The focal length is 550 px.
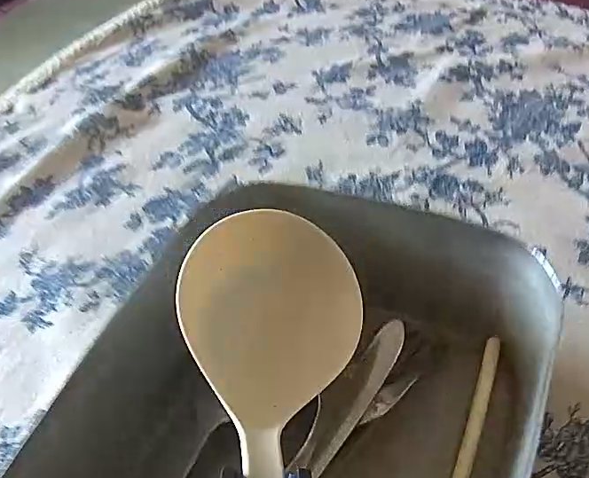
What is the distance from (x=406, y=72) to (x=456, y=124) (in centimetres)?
7.9

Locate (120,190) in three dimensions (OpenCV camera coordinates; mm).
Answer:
(-97, -30, 298)

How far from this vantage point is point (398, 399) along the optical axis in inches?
6.75

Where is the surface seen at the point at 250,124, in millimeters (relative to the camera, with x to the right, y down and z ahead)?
(-26, -71, 332)

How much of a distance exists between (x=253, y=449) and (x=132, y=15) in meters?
0.541

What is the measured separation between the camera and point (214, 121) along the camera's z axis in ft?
1.122

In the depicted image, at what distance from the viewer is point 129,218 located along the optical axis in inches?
10.90

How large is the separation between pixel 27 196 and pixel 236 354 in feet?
0.749

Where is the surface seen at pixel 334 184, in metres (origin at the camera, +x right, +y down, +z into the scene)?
(0.020, -0.028, 0.278)

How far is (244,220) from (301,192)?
0.113ft

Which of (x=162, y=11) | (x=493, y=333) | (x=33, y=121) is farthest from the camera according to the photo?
(x=162, y=11)

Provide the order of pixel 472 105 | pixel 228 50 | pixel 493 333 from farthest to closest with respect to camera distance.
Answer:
pixel 228 50, pixel 472 105, pixel 493 333

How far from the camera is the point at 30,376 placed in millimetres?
206

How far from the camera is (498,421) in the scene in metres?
0.169

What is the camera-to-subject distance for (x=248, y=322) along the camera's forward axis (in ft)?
0.487

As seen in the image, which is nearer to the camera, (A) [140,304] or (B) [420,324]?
(A) [140,304]

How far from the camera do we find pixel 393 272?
7.58 inches

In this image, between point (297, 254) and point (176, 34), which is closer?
point (297, 254)

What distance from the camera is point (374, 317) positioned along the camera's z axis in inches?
8.09

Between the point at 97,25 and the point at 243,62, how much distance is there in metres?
0.256

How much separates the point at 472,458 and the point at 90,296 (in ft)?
0.575

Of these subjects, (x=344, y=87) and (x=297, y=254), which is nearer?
(x=297, y=254)

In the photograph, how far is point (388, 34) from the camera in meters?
0.433
